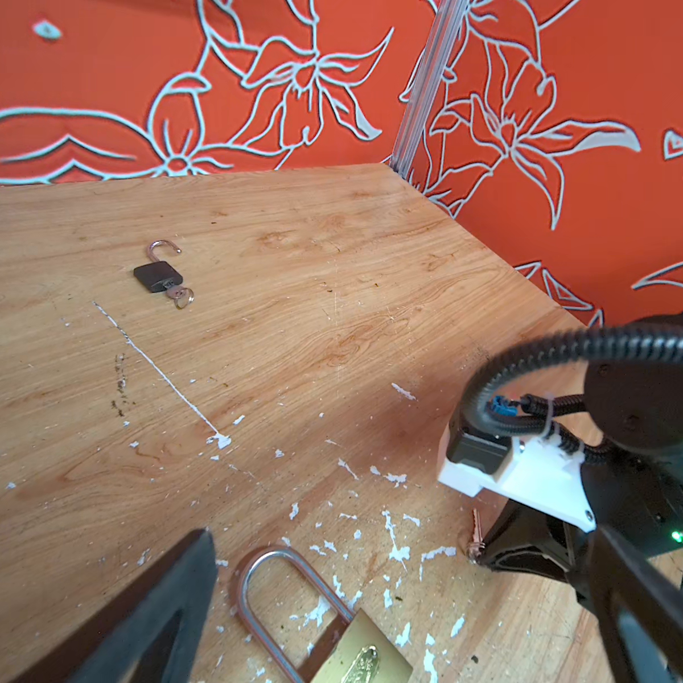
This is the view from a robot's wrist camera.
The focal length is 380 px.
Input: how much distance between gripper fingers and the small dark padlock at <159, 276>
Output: 0.378 m
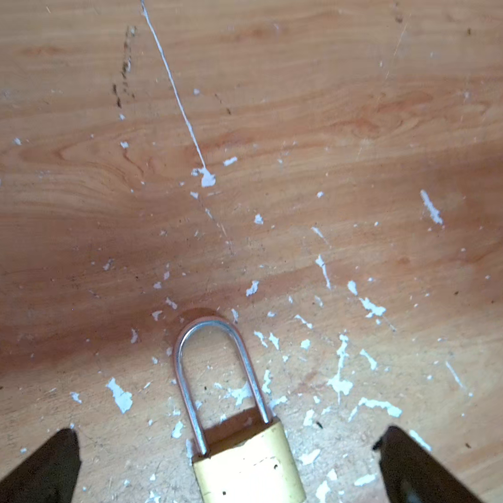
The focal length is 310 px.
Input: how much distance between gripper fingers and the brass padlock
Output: 0.101 m
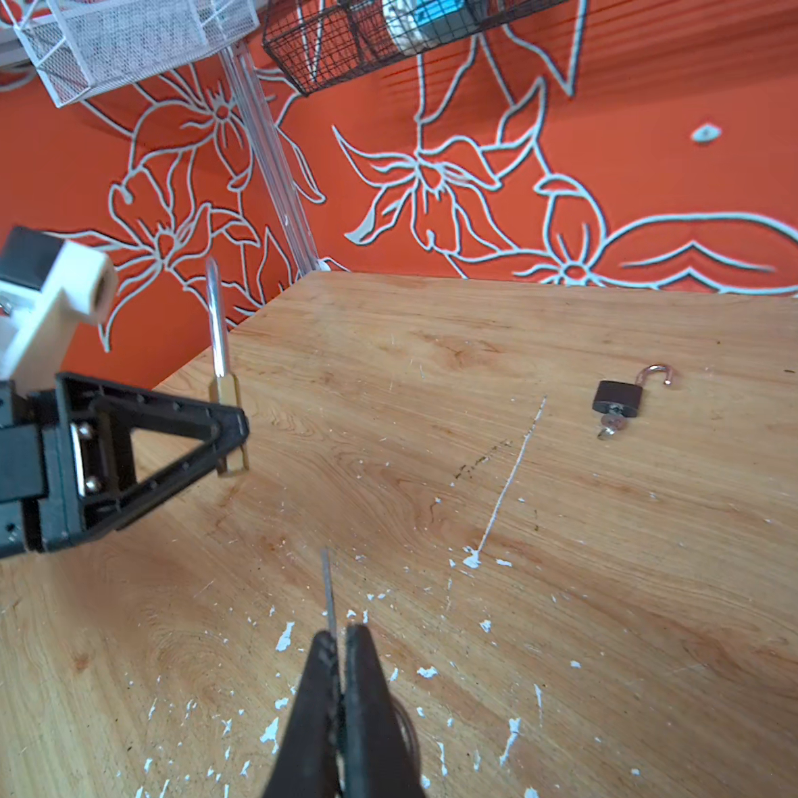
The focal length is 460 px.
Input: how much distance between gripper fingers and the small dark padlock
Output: 0.357 m
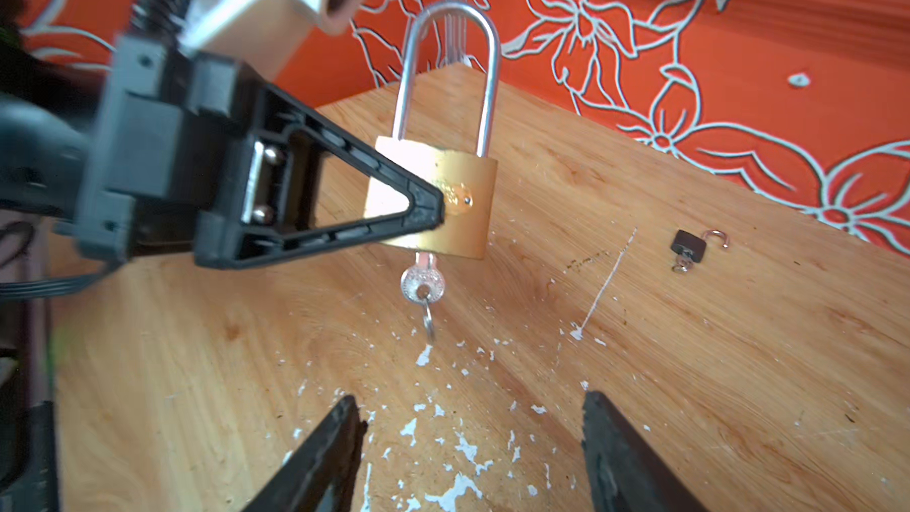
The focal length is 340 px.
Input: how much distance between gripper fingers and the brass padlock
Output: 0.092 m
